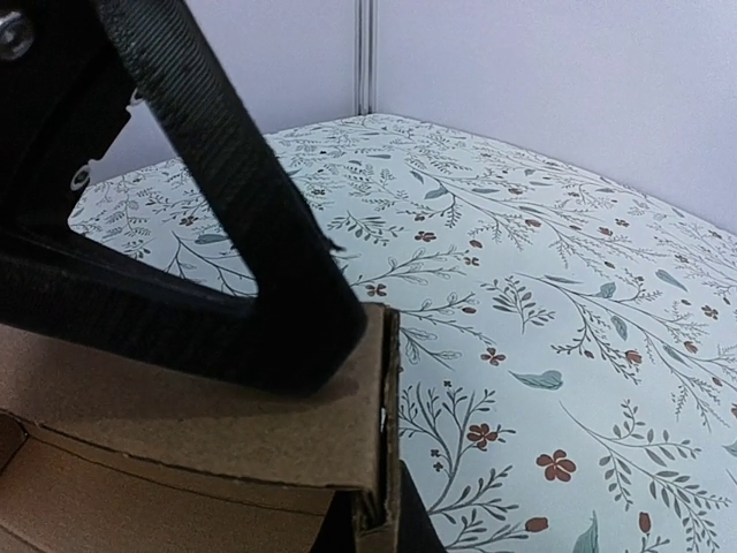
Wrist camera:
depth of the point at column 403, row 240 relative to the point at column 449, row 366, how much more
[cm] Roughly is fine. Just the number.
11

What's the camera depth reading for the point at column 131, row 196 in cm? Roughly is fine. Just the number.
38

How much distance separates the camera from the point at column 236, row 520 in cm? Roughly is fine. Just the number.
11

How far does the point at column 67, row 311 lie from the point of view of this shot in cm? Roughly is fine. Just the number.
4

